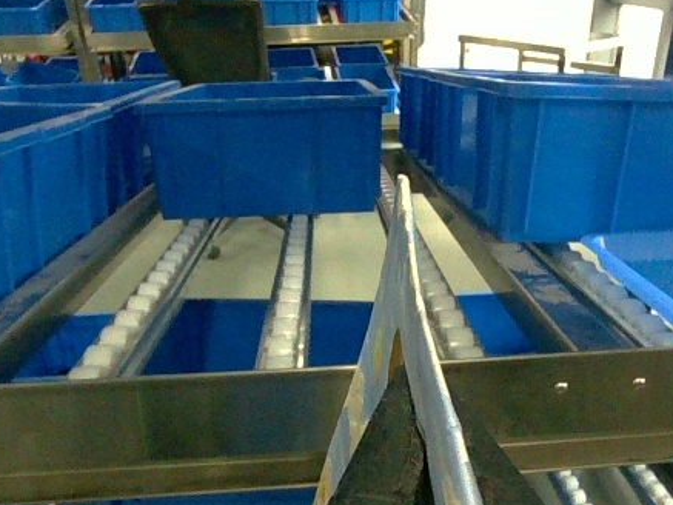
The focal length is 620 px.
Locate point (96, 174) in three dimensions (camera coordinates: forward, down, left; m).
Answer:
(0.736, -0.092, 0.282)

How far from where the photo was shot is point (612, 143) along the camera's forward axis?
563 mm

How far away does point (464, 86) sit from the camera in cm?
77.2

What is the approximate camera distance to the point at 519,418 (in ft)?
1.331

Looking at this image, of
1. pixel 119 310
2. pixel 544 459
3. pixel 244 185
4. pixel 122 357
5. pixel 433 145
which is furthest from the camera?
pixel 433 145

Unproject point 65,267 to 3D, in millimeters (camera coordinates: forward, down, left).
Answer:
(626, 15, 269)

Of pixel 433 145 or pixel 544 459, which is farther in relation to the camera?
pixel 433 145

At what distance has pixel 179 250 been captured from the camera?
78.5 cm

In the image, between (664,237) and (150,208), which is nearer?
(664,237)

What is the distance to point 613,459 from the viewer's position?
414 millimetres

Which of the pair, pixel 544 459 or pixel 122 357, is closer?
pixel 544 459

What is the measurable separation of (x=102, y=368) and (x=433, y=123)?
62.8cm

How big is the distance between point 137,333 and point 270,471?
219 millimetres

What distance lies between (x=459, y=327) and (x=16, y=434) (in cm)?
33.5

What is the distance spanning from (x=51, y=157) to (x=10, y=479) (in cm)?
32.4

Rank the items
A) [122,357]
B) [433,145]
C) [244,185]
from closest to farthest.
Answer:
1. [122,357]
2. [244,185]
3. [433,145]

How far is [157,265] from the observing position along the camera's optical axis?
744mm

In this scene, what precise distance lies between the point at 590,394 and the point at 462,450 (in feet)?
1.227

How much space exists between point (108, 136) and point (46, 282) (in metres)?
0.259

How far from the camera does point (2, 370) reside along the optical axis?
489mm

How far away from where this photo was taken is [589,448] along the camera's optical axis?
1.353 ft

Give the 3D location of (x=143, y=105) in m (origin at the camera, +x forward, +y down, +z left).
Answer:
(0.784, -0.185, 0.241)

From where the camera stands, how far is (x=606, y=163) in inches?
22.45
